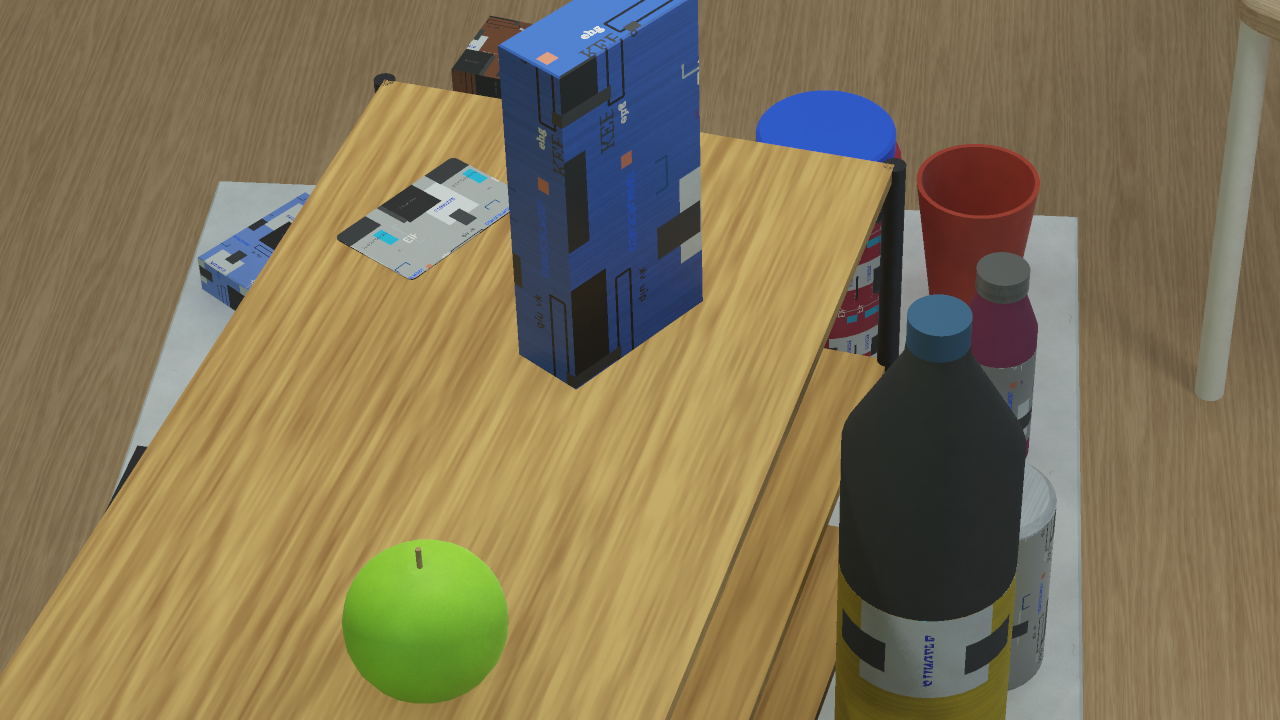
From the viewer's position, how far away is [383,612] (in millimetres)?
1228

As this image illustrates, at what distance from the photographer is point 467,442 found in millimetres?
1389

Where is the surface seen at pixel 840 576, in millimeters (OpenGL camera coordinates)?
(99, -107, -1485)

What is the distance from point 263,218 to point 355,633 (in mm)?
719

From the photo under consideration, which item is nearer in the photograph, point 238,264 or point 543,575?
point 543,575

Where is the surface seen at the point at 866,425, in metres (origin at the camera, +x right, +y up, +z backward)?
(0.107, -0.031, -1.420)

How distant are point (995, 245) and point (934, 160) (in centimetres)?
6.9

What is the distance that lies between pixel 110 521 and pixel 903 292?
0.676m

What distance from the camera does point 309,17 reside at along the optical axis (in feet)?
11.256

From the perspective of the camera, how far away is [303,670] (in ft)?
4.208

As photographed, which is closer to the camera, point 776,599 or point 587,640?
point 587,640

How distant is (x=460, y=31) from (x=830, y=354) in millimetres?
1835

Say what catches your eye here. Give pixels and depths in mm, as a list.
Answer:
- box (602, 179): 1353 mm
- bottle (928, 532): 1417 mm

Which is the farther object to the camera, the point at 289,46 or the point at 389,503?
the point at 289,46

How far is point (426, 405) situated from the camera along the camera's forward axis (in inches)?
55.47

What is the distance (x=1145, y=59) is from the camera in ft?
10.912

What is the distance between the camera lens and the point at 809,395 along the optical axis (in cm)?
160.5

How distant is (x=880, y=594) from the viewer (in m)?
1.455
